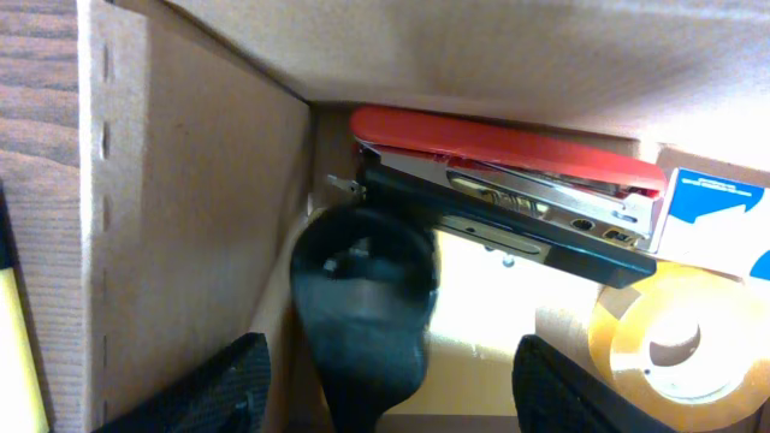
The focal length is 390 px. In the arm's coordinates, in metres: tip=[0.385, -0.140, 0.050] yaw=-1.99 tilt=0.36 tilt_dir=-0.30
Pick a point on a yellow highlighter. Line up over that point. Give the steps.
Yellow highlighter: at (22, 409)
Spot straight below the gripper: (387, 328)
Error right in the picture ~ -0.152 m
Error up in the picture ~ -0.055 m
Picture right, in the arm's axes = (cos(yaw), sin(yaw)) = (cos(-1.99), sin(-1.99)) = (-0.407, -0.913)
Picture up, in the arm's axes = (-sin(yaw), cos(yaw)) = (0.913, -0.407)
Move = error right * picture right + error up * picture up = -0.152 * (-0.407, -0.913) + (-0.055) * (0.913, -0.407) = (0.012, 0.161) m
Target = tip + move = (0.385, -0.140) + (0.012, 0.161) = (0.397, 0.021) m
Length of the move = sqrt(0.012**2 + 0.161**2) = 0.161 m
Lined up already (within 0.02 m)? 0.161 >= 0.02, so no
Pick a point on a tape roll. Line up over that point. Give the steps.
Tape roll: at (699, 392)
Spot straight below the gripper: (387, 328)
Error right in the picture ~ 0.110 m
Error up in the picture ~ -0.030 m
Picture right, in the arm's axes = (cos(yaw), sin(yaw)) = (cos(-1.99), sin(-1.99)) = (-0.407, -0.913)
Picture up, in the arm's axes = (-sin(yaw), cos(yaw)) = (0.913, -0.407)
Move = error right * picture right + error up * picture up = 0.110 * (-0.407, -0.913) + (-0.030) * (0.913, -0.407) = (-0.072, -0.088) m
Target = tip + move = (0.385, -0.140) + (-0.072, -0.088) = (0.313, -0.228) m
Length of the move = sqrt((-0.072)**2 + (-0.088)**2) = 0.114 m
Lined up already (within 0.02 m)? 0.114 >= 0.02, so no
